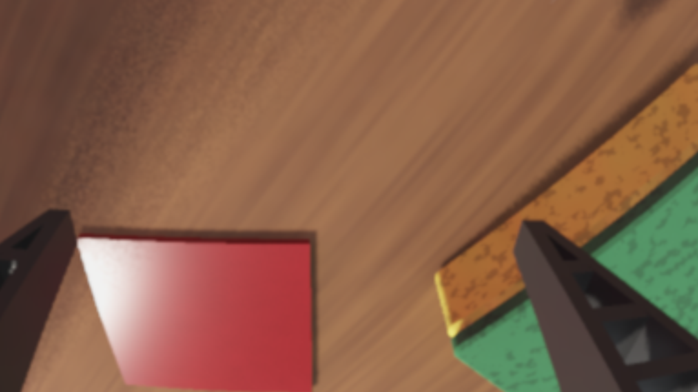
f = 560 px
Q1. How far are the tips of the gripper jaws from the sponge at [646, 219] in m? Answer in a sentence.
A1. The distance separating the sponge at [646, 219] from the fingertips is 0.076 meters.

Q2. How far are the tips of the gripper jaws from the tile at [205, 310] in m? Answer in a sentence.
A2. The distance separating the tile at [205, 310] from the fingertips is 0.068 meters.

